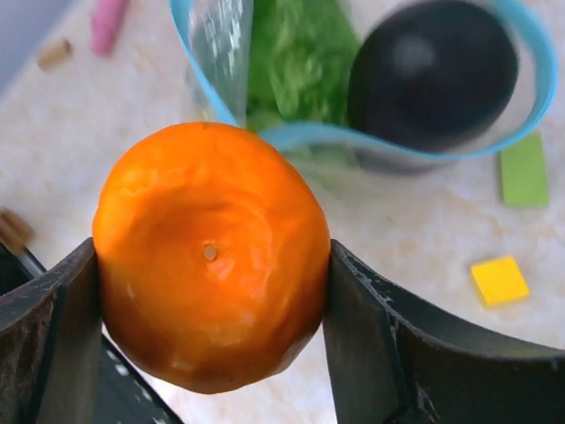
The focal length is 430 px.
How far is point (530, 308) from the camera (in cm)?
27.4
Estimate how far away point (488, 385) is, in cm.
5.0
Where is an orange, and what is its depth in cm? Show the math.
Position in the image: (210, 232)
Edge pixels: (198, 122), (229, 390)
Size in the image = √((229 - 198)² + (390 - 122)²) = 270 px
Physical size ≈ 7.2 cm
Depth = focal length × physical size / size in the image = 430 × 7.2 / 270 = 11.5 cm
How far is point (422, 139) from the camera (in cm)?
21.3
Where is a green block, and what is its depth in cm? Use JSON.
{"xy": [520, 157], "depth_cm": 29.6}
